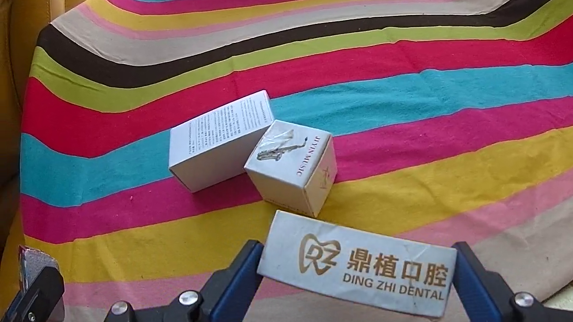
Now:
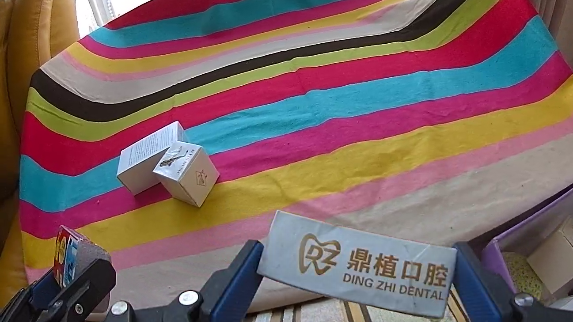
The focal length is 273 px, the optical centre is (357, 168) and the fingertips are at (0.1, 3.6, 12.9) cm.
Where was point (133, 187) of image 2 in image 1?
[192, 181]
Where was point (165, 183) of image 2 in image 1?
[258, 182]
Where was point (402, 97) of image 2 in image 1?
[522, 92]
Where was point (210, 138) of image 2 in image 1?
[306, 115]
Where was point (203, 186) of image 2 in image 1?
[324, 189]
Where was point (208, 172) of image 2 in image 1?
[331, 169]
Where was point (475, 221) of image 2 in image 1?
out of view
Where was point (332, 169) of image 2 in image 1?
[485, 173]
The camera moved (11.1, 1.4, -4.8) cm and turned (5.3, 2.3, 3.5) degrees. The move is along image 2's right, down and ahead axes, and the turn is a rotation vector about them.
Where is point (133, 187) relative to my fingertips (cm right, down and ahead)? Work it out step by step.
In image 1: (192, 181)
Lens distortion: too large to triangulate
Estimated depth ≈ 21.5 cm
Right of the camera ≈ -23.8 cm
Down from the camera ≈ 2.0 cm
Offset = (right, down, depth) − fingertips = (-23.8, 2.0, 21.5) − (0.1, 3.6, 12.9) = (-23.9, -1.6, 8.6) cm
Between the fingers? no
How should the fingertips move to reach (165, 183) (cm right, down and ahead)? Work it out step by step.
In image 1: (258, 182)
Lens distortion: too large to triangulate
Estimated depth ≈ 20.0 cm
Right of the camera ≈ -17.4 cm
Down from the camera ≈ 1.4 cm
Offset = (right, down, depth) − fingertips = (-17.4, 1.4, 20.0) − (0.1, 3.6, 12.9) = (-17.5, -2.2, 7.1) cm
Between the fingers? no
